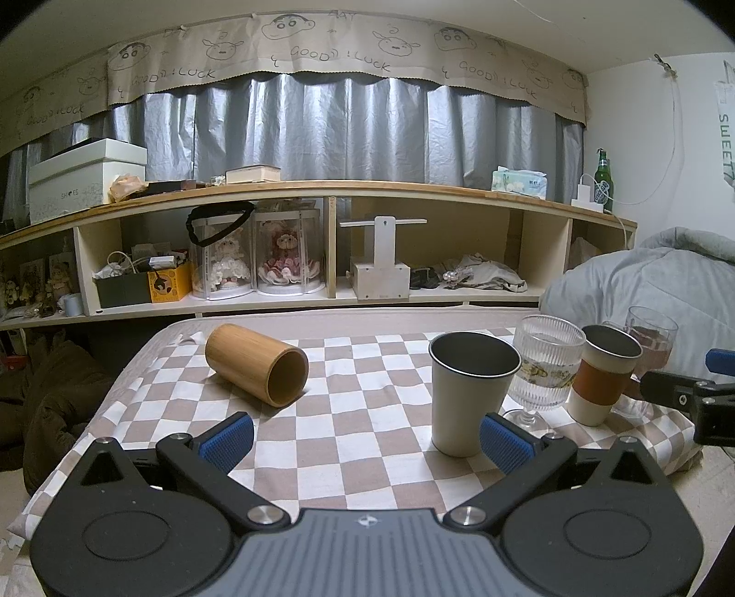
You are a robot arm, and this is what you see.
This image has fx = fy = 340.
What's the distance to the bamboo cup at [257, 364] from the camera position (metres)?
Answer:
0.356 m.
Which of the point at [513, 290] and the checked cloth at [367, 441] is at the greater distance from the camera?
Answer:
The point at [513, 290].
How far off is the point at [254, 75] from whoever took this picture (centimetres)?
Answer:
80.8 cm.
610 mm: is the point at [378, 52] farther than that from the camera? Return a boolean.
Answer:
True
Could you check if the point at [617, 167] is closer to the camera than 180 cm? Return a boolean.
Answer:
True
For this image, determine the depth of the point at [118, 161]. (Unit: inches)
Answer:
25.5 in.
